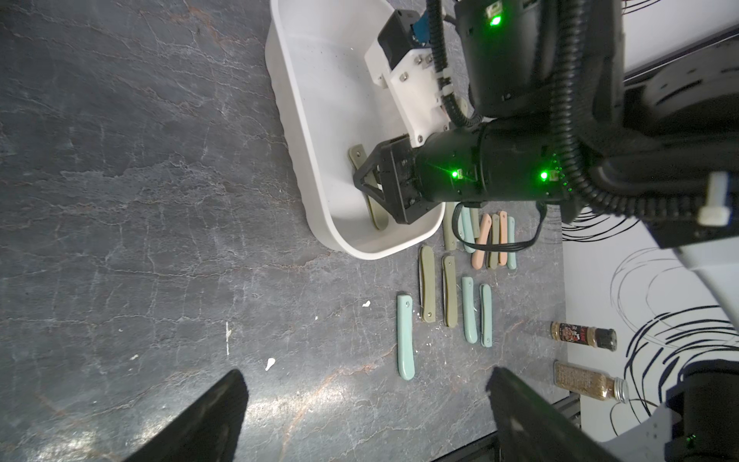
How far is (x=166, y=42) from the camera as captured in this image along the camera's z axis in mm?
211

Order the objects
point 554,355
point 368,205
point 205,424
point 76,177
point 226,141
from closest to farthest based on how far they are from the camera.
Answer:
point 205,424
point 76,177
point 226,141
point 368,205
point 554,355

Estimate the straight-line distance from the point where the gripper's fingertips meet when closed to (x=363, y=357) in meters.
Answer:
0.215

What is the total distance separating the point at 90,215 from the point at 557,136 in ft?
0.961

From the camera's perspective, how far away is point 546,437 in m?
0.065

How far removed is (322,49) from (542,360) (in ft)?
2.211

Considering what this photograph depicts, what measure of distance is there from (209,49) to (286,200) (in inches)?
5.52

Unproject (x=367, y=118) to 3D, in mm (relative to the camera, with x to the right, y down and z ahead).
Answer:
(2, -137, 329)

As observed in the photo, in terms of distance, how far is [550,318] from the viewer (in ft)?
1.962

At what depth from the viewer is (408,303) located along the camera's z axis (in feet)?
1.095

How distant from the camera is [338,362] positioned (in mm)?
275

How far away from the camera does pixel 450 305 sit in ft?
1.248

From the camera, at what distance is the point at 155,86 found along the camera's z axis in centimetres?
20.5

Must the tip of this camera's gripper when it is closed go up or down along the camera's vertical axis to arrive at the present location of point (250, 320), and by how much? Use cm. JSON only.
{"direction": "down", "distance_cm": 2.2}

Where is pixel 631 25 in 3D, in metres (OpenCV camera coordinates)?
(0.591, -0.435, 0.573)

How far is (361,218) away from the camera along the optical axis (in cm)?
31.0

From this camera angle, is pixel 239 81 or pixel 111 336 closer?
pixel 111 336

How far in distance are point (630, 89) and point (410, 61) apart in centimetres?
13.6

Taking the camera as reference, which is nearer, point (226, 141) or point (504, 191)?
point (504, 191)

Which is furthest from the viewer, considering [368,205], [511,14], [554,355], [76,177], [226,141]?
[554,355]

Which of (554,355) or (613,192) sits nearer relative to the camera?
(613,192)

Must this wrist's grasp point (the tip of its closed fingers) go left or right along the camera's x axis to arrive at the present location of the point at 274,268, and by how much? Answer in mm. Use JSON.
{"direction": "left", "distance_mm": 87}

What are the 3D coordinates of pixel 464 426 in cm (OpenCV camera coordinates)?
(14.9, 27.1, 38.7)

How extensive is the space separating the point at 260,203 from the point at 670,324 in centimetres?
84.1

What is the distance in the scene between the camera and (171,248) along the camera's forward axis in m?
0.201

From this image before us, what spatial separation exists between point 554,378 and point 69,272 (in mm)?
793

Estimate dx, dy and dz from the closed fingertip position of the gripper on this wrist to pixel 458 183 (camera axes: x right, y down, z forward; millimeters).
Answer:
(70, -86, 101)
